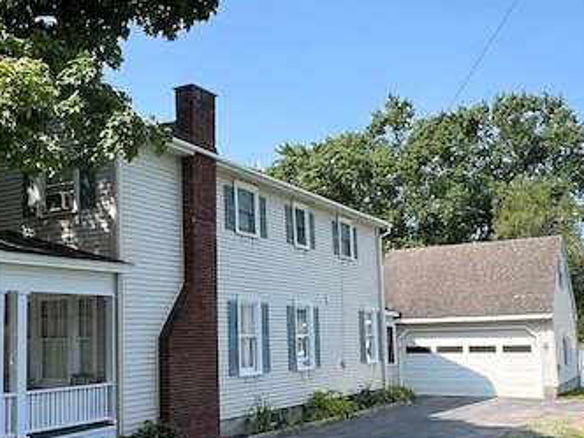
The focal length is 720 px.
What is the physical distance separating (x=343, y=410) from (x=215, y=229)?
24.1 feet

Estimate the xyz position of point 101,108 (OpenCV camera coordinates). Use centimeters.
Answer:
(-230, -133, 857)

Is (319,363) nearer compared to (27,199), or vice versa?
(27,199)

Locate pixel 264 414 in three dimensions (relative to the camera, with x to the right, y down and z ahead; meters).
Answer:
(-0.66, 4.70, 17.13)

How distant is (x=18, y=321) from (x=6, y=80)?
16.9 ft

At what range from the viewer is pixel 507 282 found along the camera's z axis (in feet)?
95.2

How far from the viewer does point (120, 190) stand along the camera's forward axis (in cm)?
1346

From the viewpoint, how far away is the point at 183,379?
47.2ft

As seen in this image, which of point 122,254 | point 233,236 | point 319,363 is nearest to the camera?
point 122,254

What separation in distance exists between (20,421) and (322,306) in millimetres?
11984

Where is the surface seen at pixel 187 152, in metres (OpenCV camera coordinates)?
(-2.20, -1.39, 15.07)

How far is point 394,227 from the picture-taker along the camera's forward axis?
4585 centimetres

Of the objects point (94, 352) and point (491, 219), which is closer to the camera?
point (94, 352)

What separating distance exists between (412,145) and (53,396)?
38.6 meters

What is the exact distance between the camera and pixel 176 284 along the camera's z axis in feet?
49.0

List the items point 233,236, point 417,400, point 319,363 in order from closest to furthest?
point 233,236 < point 319,363 < point 417,400

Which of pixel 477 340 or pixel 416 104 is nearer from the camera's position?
pixel 477 340

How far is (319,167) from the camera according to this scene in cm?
4557

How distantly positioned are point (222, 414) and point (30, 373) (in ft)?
14.6

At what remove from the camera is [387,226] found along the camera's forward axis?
89.1 feet

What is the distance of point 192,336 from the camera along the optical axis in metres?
14.9

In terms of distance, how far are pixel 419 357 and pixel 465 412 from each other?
6888mm

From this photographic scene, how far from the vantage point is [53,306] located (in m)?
14.0
